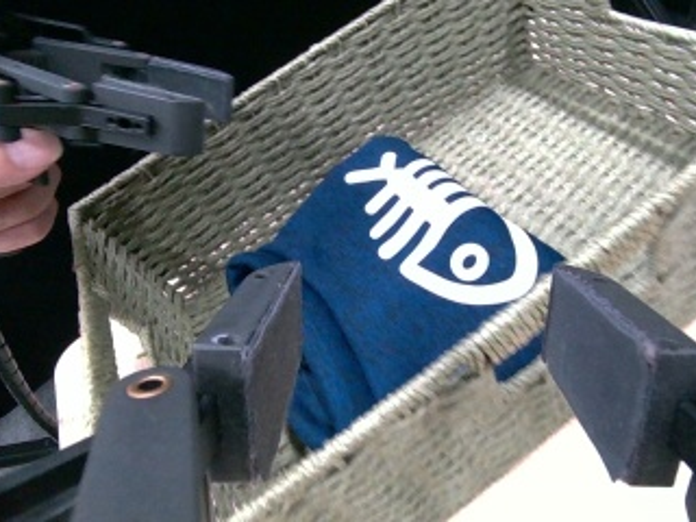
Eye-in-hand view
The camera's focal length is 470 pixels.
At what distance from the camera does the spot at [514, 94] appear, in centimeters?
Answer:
40.5 centimeters, roughly.
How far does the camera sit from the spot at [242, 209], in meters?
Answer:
The depth is 0.380 meters.
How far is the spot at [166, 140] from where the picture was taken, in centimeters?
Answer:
That's 20.0 centimeters.
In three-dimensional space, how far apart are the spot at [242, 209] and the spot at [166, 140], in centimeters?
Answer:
About 18.1 centimeters.
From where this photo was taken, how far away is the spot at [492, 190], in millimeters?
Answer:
349 millimeters or so.
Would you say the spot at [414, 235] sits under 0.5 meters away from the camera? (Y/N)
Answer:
Y
